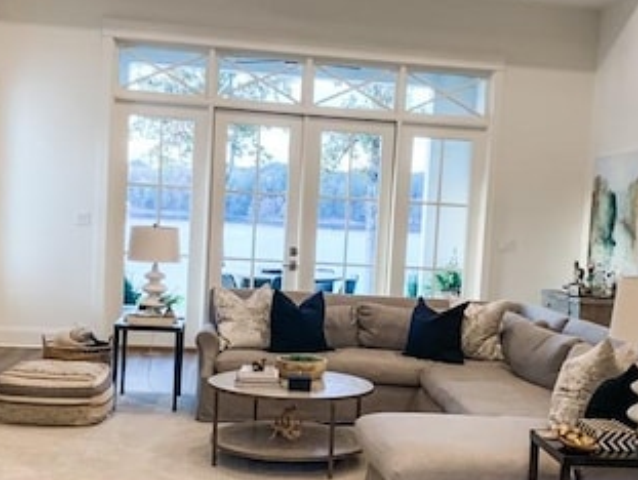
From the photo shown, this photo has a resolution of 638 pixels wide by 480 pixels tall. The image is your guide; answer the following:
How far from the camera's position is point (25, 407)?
17.9 feet

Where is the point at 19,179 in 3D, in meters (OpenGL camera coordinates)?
(-2.59, 0.52, -8.23)

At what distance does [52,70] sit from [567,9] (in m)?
4.68

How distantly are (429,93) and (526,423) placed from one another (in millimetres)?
5141

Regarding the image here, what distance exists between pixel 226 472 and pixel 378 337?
186 cm

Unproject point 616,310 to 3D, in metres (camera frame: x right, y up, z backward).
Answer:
(1.15, -0.27, -3.47)

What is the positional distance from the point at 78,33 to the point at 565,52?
440cm

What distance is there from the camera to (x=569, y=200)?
8.73 m

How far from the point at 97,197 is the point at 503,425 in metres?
5.24

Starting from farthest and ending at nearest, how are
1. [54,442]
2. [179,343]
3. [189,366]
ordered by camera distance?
[189,366] → [179,343] → [54,442]

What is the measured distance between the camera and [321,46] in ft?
27.6

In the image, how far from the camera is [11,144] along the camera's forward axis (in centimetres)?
820

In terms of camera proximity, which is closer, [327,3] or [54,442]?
[54,442]

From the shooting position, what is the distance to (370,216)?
8660 millimetres

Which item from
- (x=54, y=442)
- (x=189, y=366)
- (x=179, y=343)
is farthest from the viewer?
(x=189, y=366)

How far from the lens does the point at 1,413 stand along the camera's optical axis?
548 centimetres

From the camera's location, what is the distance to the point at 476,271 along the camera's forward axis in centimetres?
867

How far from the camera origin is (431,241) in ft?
28.5

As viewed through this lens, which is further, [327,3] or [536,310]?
[327,3]

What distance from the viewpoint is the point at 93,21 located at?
823 centimetres

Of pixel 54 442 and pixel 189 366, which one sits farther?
pixel 189 366

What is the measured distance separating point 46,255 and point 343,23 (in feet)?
11.0

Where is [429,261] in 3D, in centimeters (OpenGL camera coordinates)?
(106, -21, -869)
